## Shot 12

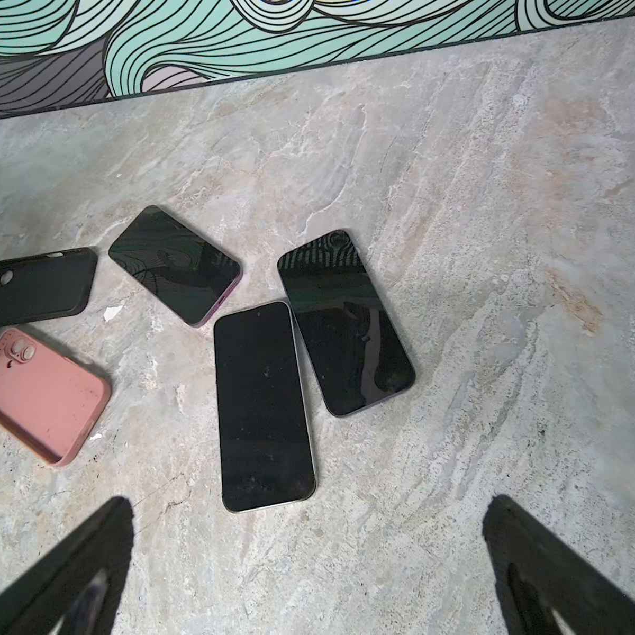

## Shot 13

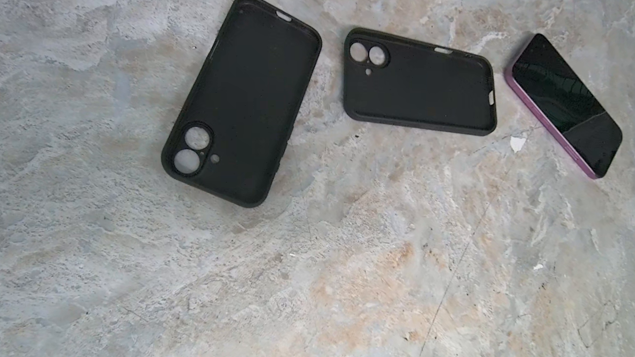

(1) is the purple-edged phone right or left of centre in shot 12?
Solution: left
